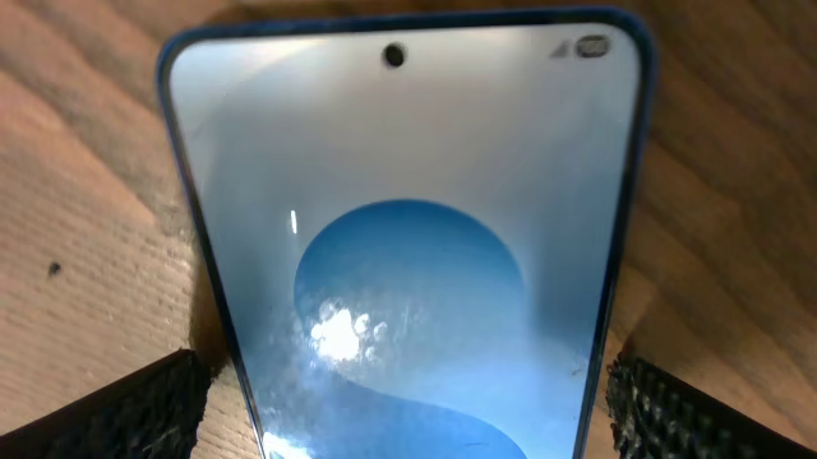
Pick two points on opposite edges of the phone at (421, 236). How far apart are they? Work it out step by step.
Actual size ≈ 8.4 cm
Edges: (200, 241), (623, 232)
Size in the image = sqrt((623 - 200)^2 + (241 - 232)^2) = 423 px
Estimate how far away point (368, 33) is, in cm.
6.7
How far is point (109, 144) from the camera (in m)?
0.077
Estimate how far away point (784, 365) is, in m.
0.094
